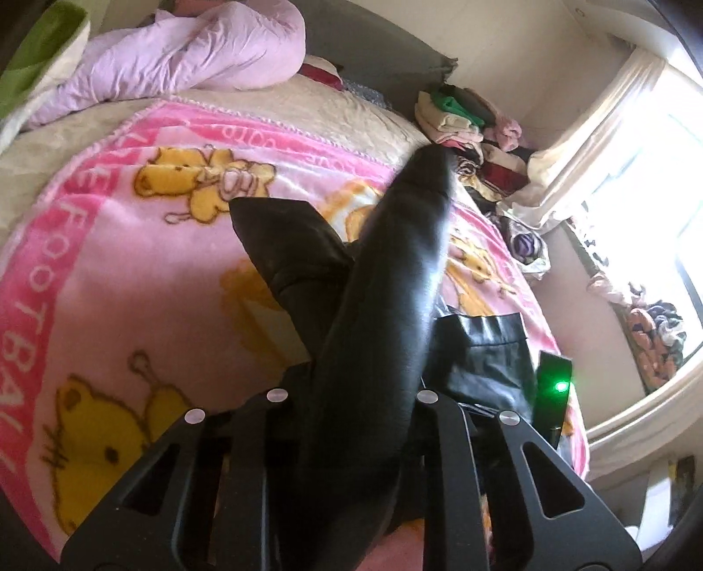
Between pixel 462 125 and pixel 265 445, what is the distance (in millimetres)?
1770

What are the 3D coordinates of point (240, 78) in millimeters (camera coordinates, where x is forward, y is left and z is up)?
(583, 326, 591)

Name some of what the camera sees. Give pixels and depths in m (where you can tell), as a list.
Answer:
- window [650,185]
- pink bear blanket [132,272]: 0.189 m
- pink quilt [189,57]

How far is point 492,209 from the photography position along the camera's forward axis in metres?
1.636

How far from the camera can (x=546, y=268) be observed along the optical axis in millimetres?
1371

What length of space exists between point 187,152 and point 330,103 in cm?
86.1

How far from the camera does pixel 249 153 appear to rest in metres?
0.391

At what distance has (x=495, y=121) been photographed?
1.368 meters

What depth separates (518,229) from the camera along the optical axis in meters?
1.477

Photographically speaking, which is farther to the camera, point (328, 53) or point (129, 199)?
point (328, 53)

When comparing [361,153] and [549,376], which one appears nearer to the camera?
[549,376]

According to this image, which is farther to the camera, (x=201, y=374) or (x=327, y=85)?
(x=327, y=85)

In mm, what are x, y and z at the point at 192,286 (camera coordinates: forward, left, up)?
(221, 147, -6)

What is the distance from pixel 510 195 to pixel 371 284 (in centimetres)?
202.0

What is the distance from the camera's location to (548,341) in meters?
0.525

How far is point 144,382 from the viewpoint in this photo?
0.493 feet

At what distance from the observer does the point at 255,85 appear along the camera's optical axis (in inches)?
26.43

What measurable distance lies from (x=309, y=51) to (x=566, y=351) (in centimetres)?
253.5
